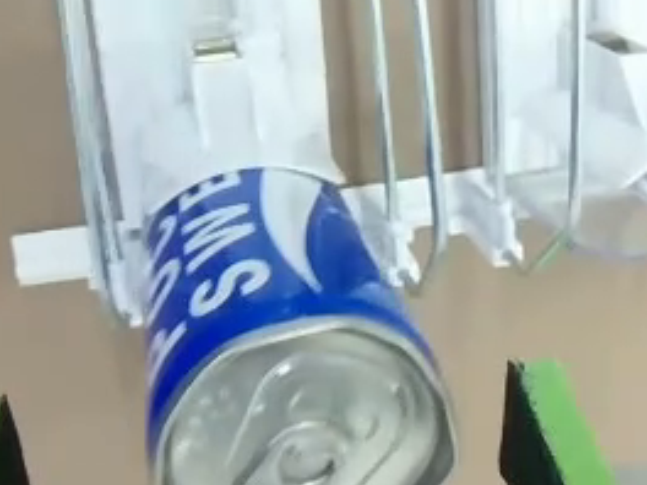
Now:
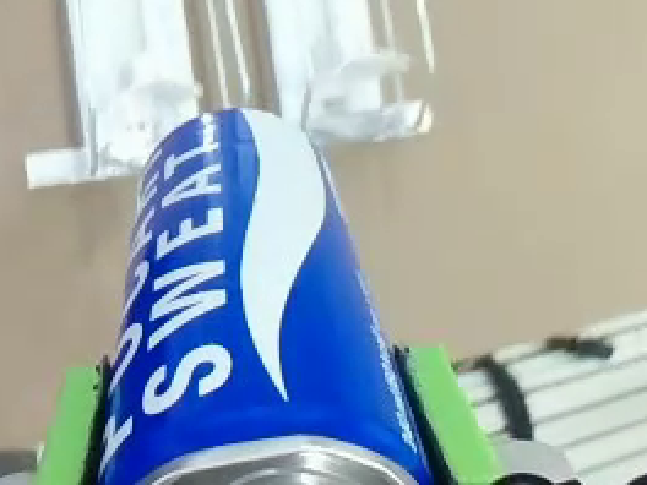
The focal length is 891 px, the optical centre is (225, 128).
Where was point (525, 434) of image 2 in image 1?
out of view
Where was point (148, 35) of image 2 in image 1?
[245, 7]
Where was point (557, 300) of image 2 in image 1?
out of view
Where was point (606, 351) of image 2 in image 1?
out of view
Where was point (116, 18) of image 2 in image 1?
out of view
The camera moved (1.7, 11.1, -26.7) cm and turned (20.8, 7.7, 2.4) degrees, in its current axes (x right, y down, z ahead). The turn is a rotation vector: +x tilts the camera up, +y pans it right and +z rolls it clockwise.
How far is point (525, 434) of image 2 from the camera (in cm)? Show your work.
Same point in image 1: out of view, so can't triangulate
Depth by eye ~ 69.8 cm
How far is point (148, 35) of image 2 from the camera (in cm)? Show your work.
Same point in image 1: (245, 7)
Lens distortion: small
With the camera's turn undone = (245, 7) rotated by (-20.8, -7.7, -2.4) degrees = (125, 337)
Parallax in y = 337 - 35 = 302 px
Pixels from centre = 337 - 128 = 209 px
Depth = (focal length * move down - pixels from centre * move ahead) / parallax = (891 * 11.1 - 209 * (-26.7)) / 302 = (9890.1 - (-5580.3)) / 302 = 15470.4 / 302 = 51.2 cm
